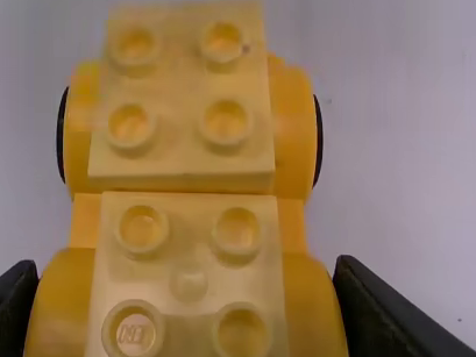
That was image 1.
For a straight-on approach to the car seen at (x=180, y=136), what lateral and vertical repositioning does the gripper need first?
left 1 millimeter, up 35 millimeters
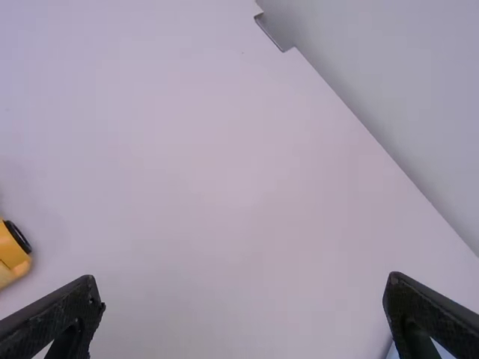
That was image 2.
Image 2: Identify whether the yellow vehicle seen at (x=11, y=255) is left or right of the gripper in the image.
left
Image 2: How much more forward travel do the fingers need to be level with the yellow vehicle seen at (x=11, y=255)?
roughly 74 millimeters
